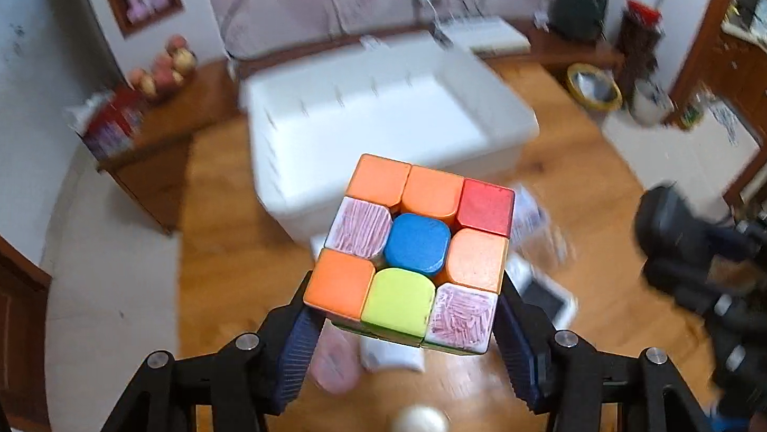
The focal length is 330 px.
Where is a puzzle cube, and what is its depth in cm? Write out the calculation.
Location: (419, 241)
Opposite edges: (389, 236), (447, 252)
Size in the image = √((447 − 389)² + (252 − 236)²) = 60 px
True size ≈ 1.8 cm
Distance = focal length × true size / size in the image = 330 × 1.8 / 60 = 9.9 cm
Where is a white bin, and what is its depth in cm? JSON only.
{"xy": [413, 100], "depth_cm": 48.9}
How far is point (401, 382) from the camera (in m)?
0.262
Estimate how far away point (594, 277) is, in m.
0.316
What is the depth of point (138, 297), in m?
0.913
